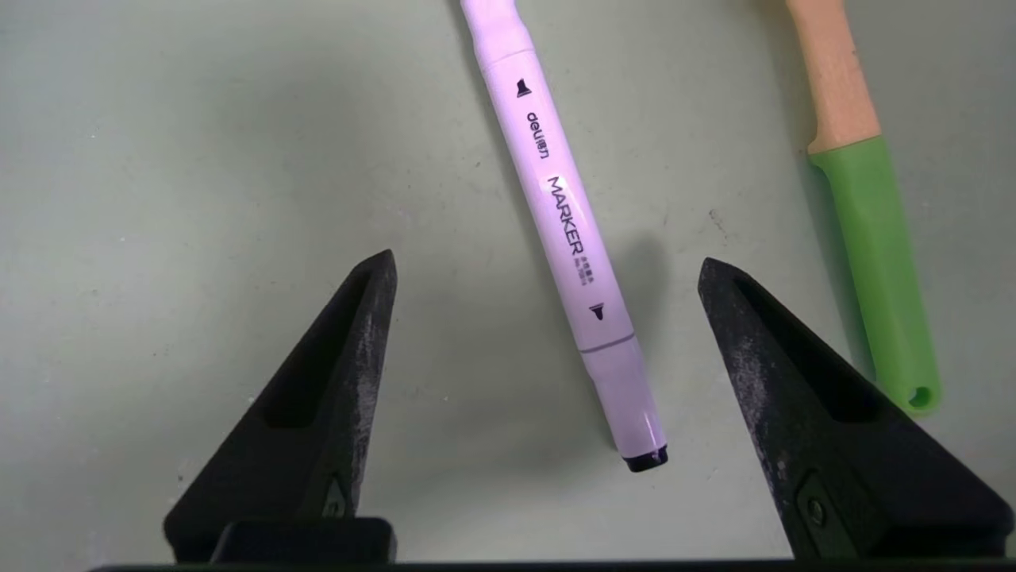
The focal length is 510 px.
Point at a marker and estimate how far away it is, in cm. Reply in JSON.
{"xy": [567, 230], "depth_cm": 13.4}
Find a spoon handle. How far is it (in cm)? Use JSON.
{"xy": [873, 254], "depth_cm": 13.3}
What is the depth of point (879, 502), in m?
0.064
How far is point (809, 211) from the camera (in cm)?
14.5
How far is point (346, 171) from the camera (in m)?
0.153
